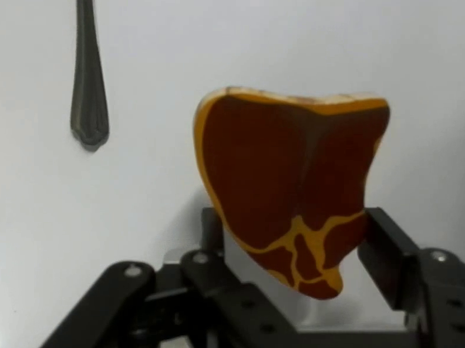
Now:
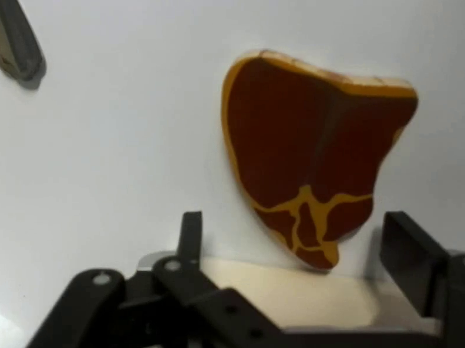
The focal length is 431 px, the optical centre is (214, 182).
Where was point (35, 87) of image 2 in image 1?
[94, 150]
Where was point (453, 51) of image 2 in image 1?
[410, 211]
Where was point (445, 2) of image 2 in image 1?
[410, 177]
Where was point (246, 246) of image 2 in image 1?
hidden
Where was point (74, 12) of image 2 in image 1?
[144, 108]
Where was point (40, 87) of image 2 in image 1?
[98, 151]
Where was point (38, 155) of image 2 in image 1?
[75, 200]
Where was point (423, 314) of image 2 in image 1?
on the gripper
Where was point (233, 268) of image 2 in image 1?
hidden
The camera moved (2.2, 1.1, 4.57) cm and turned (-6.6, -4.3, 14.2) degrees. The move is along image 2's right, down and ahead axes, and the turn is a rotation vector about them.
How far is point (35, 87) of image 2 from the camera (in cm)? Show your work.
Match in image 1: (94, 150)
Lens distortion: small
With the camera's turn undone = (94, 150) rotated by (6.6, 4.3, -14.2) degrees = (117, 127)
Parallax in x = 117 - 35 = 82 px
Pixels from centre = 117 - 214 = -97 px
Depth = (focal length × move right - pixels from centre × move ahead) / parallax = (431 × 2.2 - (-97) × 4.57) / 82 = (948.2 - (-443.29)) / 82 = 1391.49 / 82 = 17.0 cm
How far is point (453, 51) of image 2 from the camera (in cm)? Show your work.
Match in image 1: (410, 211)
Lens distortion: small
With the camera's turn undone = (410, 211) rotated by (6.6, 4.3, -14.2) degrees = (446, 107)
Parallax in y = 107 - 51 = 56 px
Pixels from centre = 107 - 182 = -75 px
Depth = (focal length × move down - pixels from centre × move ahead) / parallax = (431 × 1.1 - (-75) × 4.57) / 56 = (474.1 - (-342.75)) / 56 = 816.85 / 56 = 14.6 cm
